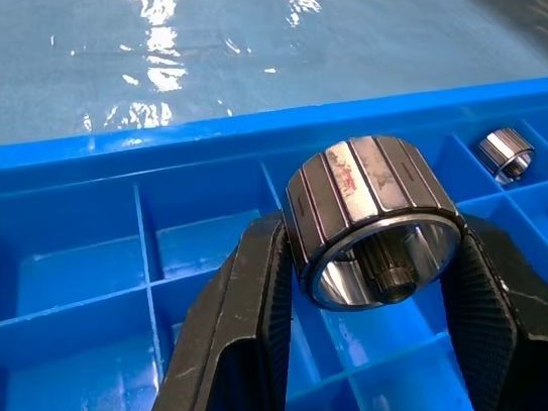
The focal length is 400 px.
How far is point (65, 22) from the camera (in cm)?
30.9
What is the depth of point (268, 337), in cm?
6.2
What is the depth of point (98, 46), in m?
0.292
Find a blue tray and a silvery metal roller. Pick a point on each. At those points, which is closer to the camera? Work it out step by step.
Blue tray: at (86, 368), depth ≈ 14.4 cm
Silvery metal roller: at (503, 151), depth ≈ 22.0 cm
Comparison: 14.4 < 22.0
Closer to the camera: blue tray
